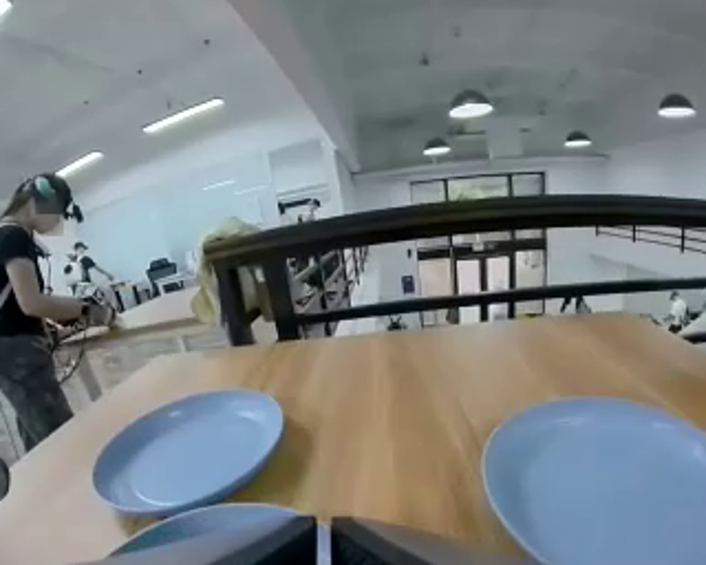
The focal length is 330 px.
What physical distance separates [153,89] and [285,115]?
74.26 inches

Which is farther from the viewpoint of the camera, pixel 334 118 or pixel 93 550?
pixel 334 118

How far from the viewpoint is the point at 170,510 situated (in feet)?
0.76

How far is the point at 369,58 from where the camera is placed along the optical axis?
13.863 ft

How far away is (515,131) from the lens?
18.975 feet

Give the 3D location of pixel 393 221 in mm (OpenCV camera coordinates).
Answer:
(93, -139, 771)

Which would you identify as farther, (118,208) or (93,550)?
(118,208)

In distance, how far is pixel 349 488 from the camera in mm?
280

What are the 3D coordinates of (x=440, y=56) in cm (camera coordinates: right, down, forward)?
(118.3, -308.5, 421.7)

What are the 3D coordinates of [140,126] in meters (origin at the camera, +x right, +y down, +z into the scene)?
(-3.123, -2.503, 4.427)

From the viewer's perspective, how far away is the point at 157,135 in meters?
4.62

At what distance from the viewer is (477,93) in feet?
11.80

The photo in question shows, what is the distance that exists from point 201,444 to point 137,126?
568.8cm

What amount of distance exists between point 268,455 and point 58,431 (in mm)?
473

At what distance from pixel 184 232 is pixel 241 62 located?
271.8cm

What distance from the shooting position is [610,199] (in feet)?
2.34

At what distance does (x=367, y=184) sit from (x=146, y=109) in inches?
160.25

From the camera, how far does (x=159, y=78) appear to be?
3.87 metres

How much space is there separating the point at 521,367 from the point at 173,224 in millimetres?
5802

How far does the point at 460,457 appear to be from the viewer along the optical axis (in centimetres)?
30.5

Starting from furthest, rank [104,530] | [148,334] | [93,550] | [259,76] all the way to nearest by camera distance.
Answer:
[259,76] > [148,334] > [104,530] > [93,550]

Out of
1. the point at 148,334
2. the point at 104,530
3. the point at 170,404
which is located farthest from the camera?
the point at 148,334
